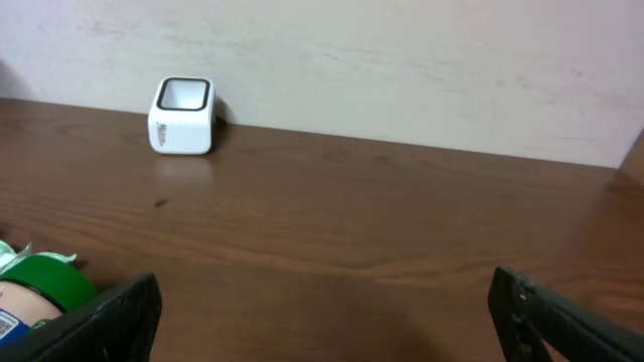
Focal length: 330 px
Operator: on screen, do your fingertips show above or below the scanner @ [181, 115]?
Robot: below
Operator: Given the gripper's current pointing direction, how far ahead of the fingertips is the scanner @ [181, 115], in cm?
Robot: 38.1
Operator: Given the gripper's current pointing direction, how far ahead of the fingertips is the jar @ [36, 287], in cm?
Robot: 8.4
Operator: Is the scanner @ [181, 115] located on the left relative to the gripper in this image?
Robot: yes
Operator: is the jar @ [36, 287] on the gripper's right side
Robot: no
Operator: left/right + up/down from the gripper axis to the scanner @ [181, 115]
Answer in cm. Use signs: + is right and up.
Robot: -19.6, -3.6
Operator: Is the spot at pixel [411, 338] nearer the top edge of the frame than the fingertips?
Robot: no
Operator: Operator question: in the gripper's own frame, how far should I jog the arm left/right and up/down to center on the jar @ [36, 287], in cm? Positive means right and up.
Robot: -17.8, -7.5
